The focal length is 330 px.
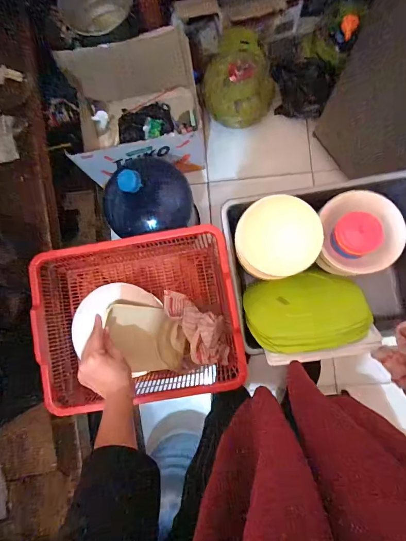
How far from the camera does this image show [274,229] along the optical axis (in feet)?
1.997

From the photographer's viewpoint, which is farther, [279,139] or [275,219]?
[279,139]

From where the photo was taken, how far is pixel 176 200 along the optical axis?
39.92 inches

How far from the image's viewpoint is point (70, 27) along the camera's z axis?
114.2 centimetres

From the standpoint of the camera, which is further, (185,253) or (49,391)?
(185,253)

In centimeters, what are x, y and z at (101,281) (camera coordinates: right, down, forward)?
(-22.8, 2.4, 74.5)

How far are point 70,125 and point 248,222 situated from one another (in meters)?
1.012

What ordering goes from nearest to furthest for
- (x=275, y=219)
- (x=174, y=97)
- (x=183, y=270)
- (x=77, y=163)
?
(x=275, y=219), (x=183, y=270), (x=77, y=163), (x=174, y=97)

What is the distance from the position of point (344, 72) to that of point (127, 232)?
0.869 meters

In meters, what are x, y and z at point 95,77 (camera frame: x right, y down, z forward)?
(-0.413, -0.739, 1.272)

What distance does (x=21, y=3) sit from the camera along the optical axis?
1.040 m

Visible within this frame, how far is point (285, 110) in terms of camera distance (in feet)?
4.094

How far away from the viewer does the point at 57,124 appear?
125.4 cm

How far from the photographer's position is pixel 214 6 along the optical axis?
1.165 meters

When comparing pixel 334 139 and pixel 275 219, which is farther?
pixel 334 139

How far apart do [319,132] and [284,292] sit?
831 mm

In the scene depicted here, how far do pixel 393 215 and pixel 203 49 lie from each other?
3.478 ft

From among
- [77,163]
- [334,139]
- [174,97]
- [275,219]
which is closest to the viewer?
[275,219]

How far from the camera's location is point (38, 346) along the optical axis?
0.624m

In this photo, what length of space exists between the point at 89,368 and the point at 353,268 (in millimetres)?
494

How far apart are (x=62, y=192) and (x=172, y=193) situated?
17.91 inches

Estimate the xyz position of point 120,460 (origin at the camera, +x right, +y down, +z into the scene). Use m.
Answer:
(-0.117, 0.272, 0.475)

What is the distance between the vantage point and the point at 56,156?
1164 millimetres
